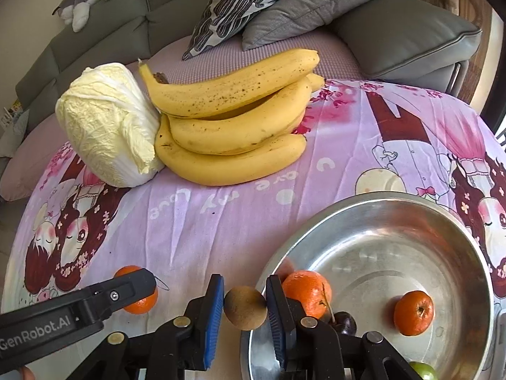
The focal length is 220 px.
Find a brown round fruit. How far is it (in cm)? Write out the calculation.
Location: (245, 307)
Opposite edges: (230, 322), (260, 292)
Size in pixels = √((260 − 230)² + (322 − 292)²) = 42 px
Real size ≈ 2.3 cm
Distance from the camera = focal length × real size ÷ size in pixels = 220 × 2.3 ÷ 42 = 12.0 cm
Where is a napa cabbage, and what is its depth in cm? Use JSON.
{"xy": [106, 125], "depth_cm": 16.4}
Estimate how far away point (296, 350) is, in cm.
7.1
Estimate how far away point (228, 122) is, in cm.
19.9
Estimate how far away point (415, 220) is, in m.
0.152
